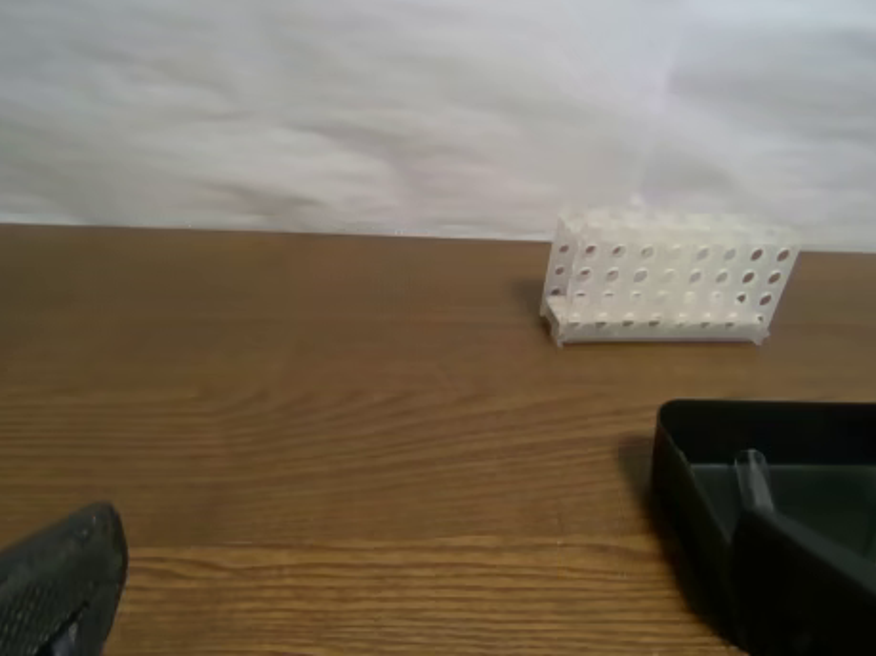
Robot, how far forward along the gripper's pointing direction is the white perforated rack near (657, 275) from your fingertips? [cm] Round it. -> 36 centimeters
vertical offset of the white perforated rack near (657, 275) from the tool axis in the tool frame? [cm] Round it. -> 10 centimeters down
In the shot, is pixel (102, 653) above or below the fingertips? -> below
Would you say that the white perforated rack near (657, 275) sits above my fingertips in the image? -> yes
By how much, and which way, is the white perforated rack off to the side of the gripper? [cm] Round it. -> 16 centimeters right
